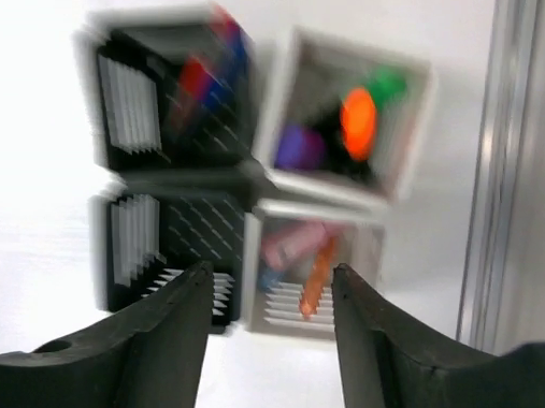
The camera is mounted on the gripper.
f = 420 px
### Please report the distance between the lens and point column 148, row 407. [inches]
Depth: 3.3 inches.

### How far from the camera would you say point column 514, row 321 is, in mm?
Around 354 millimeters.

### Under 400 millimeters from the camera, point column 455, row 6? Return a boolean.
True

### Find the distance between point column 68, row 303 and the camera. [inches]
Looks like 14.3 inches.

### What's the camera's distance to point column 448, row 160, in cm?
Estimated at 33.1 centimeters.

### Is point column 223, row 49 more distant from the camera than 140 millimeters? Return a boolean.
True

